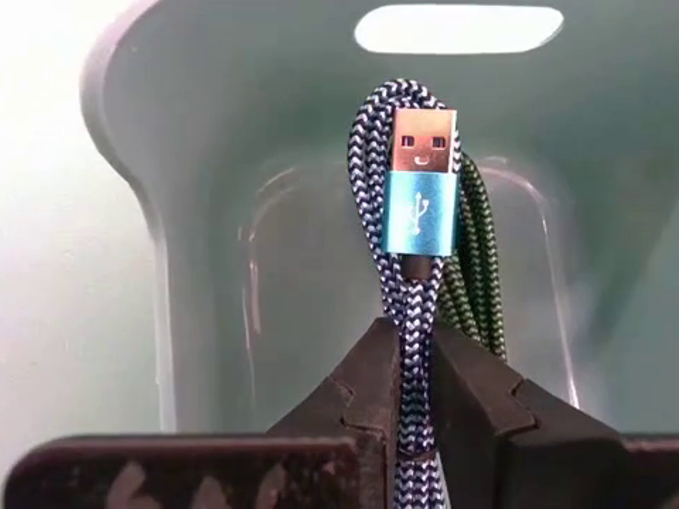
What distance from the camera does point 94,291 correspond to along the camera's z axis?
5.57 inches

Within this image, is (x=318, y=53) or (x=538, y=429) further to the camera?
(x=318, y=53)

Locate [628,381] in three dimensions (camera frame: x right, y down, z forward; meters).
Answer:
(0.095, 0.042, 0.143)

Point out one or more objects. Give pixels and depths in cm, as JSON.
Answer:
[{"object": "bin", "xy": [200, 170], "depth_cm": 11.3}]

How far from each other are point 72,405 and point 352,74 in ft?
0.399

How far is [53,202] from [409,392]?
0.396 ft

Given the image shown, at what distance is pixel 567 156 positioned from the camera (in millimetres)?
148

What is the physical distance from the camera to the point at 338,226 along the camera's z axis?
150mm

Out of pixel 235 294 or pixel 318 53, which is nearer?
pixel 318 53

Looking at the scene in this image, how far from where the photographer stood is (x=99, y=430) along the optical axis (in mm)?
136

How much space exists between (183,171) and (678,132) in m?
0.128

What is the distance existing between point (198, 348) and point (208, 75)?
0.062 m

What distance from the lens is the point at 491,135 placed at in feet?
0.475

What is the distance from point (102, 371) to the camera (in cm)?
13.9

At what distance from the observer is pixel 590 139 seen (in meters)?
0.138

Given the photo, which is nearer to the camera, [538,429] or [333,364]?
[538,429]

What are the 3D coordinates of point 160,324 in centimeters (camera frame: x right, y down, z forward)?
(-3.5, 1.4, 9.3)

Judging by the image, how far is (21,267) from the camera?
0.140 meters
